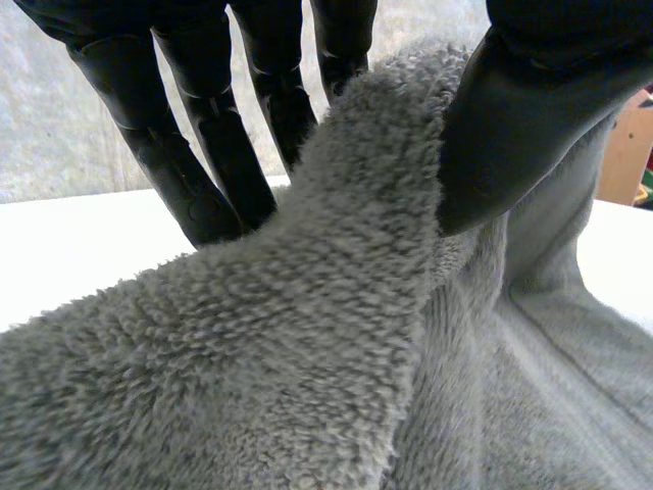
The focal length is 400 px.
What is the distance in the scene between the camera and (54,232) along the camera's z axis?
1.467 ft

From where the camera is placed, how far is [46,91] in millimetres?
512

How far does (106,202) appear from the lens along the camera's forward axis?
559mm

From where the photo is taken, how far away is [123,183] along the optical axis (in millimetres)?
600

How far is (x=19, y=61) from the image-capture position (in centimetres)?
48.8

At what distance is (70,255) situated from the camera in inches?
15.65

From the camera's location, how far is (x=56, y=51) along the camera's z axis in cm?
50.6

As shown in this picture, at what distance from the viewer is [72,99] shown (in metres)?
0.530

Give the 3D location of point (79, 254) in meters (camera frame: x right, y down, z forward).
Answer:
(-0.251, 0.006, 0.401)

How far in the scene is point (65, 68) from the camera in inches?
20.33
